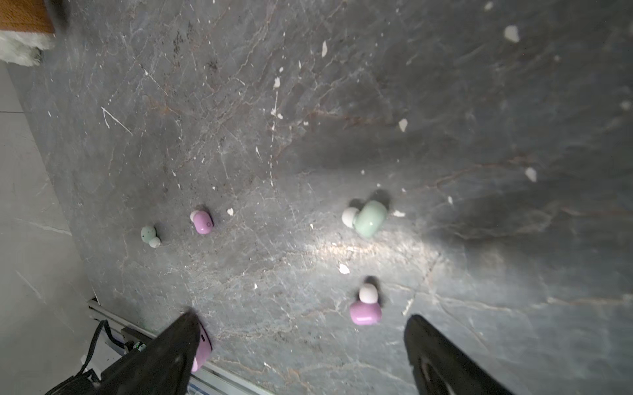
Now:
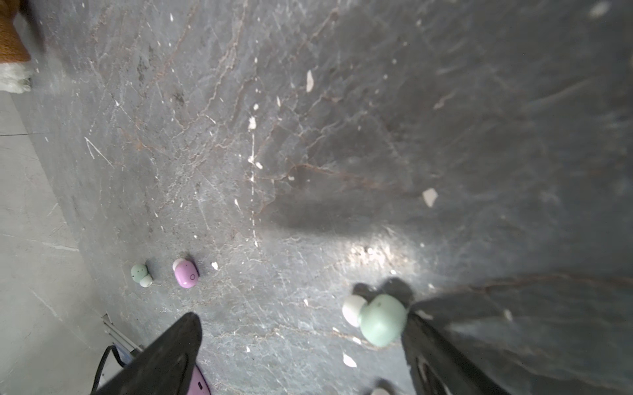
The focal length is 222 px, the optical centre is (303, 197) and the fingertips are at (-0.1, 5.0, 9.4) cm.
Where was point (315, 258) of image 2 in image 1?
[321, 186]
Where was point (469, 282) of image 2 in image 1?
[427, 182]
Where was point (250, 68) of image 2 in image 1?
[279, 40]
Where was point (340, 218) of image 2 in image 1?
[342, 150]
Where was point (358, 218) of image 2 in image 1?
[355, 147]
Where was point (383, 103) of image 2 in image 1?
[374, 63]
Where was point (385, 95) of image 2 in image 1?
[376, 57]
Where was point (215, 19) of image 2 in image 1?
[253, 3]
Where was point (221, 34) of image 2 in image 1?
[257, 14]
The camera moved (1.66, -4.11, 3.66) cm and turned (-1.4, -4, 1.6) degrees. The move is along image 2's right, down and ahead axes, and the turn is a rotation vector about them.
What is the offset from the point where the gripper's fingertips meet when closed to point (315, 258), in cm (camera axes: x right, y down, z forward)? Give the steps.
Match in image 1: (321, 186)
Lens distortion: small
With the camera's turn undone = (321, 186) rotated by (1.4, 4, -1.6) degrees = (336, 180)
Shift in y = 180 - 258 = -78 px
Pixels from centre = 180 - 197 = -17 px
Depth = (focal length * move down - pixels from centre * move ahead) / shift = (222 * (-4.11) - (-17) * 3.66) / (-78) = (-912.42 - (-62.22)) / (-78) = -850.2 / (-78) = 10.9 cm
Right of the camera ≈ 0.6 cm
Down from the camera ≈ 2.8 cm
Offset = (right, down, depth) - fingertips = (0.6, 2.8, 10.9) - (-0.1, 5.0, 9.4) = (0.7, -2.2, 1.5) cm
Is that point where the fingertips would close? no
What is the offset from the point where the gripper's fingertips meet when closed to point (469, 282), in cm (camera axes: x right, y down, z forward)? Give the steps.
Match in image 1: (427, 182)
Lens distortion: small
With the camera's turn undone = (427, 182) rotated by (1.4, 4, -1.6) degrees = (448, 172)
Shift in y = 172 - 282 = -110 px
Pixels from centre = 172 - 197 = -25 px
Depth = (focal length * move down - pixels from centre * move ahead) / shift = (222 * (-4.11) - (-25) * 3.66) / (-110) = (-912.42 - (-91.5)) / (-110) = -820.92 / (-110) = 7.5 cm
Right of the camera ≈ 5.6 cm
Down from the camera ≈ 2.7 cm
Offset = (right, down, depth) - fingertips = (5.6, 2.7, 7.5) - (-0.1, 5.0, 9.4) = (5.7, -2.3, -1.9) cm
Is that point where the fingertips would close? no
